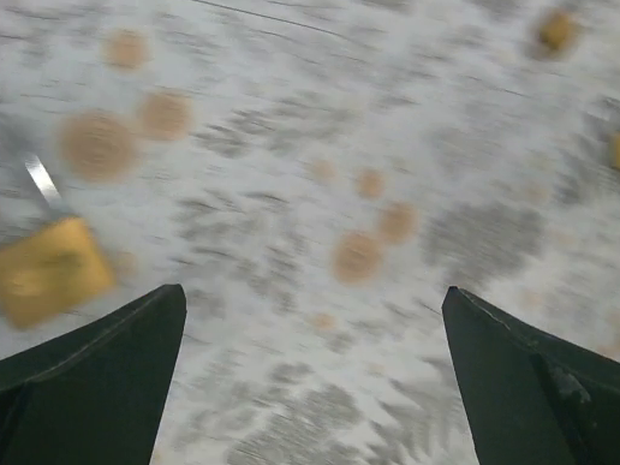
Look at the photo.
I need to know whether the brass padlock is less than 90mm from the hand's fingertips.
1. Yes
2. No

2

